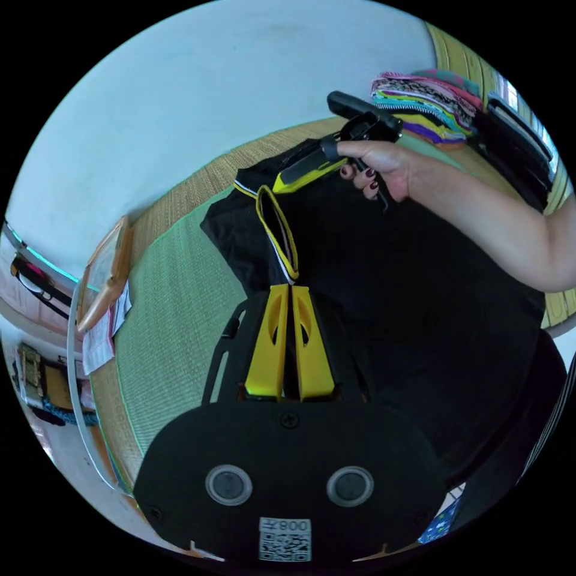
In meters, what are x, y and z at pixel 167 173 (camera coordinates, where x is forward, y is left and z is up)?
(0.399, 0.432, 0.413)

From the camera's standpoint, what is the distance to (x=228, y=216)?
0.297 m

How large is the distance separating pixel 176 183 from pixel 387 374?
783mm

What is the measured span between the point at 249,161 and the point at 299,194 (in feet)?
0.866

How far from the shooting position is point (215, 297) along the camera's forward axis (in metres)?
0.255

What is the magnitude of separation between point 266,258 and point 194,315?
0.153 metres

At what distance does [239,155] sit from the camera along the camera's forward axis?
0.428m

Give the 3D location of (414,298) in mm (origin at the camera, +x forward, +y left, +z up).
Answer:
(188, -163, -8)

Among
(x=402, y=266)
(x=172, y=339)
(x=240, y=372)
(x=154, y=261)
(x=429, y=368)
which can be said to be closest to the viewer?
(x=240, y=372)

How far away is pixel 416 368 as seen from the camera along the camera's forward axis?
0.158 m

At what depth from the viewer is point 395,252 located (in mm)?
216

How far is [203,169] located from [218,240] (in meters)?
0.418

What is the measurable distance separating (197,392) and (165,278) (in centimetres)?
23.8

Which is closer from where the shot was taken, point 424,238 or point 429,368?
point 429,368

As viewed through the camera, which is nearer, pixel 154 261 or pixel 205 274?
pixel 205 274

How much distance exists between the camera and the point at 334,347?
0.077 meters

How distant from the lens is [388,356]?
0.173 m

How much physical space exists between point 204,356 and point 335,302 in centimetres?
20.5

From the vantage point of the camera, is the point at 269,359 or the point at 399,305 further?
the point at 399,305

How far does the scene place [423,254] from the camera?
20.4cm

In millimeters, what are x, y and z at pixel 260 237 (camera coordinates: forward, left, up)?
(265, 51, 90)

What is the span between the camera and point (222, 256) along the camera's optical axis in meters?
0.266

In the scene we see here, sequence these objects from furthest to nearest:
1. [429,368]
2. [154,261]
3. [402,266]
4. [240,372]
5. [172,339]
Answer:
[154,261] > [172,339] > [402,266] > [429,368] > [240,372]
